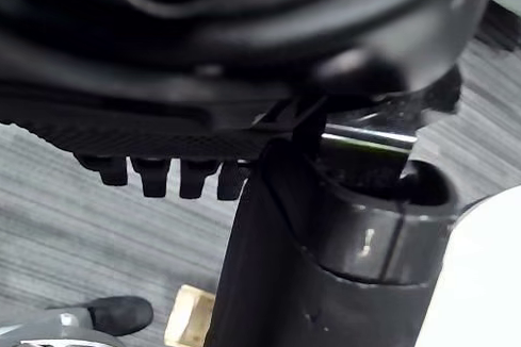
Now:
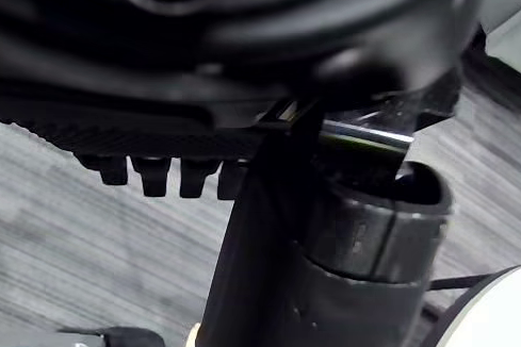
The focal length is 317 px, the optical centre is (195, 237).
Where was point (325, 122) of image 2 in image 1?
on the gripper
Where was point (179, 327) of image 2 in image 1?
[166, 290]
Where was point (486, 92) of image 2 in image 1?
hidden
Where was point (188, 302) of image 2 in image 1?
[172, 265]
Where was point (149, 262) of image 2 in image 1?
[129, 228]
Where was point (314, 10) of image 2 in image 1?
on the gripper
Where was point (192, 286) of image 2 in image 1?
[175, 249]
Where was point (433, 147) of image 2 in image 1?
hidden
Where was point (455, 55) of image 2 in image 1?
on the gripper
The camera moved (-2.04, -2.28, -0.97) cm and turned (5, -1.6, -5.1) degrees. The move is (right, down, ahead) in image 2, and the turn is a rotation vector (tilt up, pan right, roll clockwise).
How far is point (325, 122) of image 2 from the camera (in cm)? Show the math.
In image 1: it moves with the camera, so can't triangulate
Depth ≈ 5.7 cm
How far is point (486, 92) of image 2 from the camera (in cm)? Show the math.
In image 1: hidden, so can't triangulate
Depth ≈ 115.6 cm
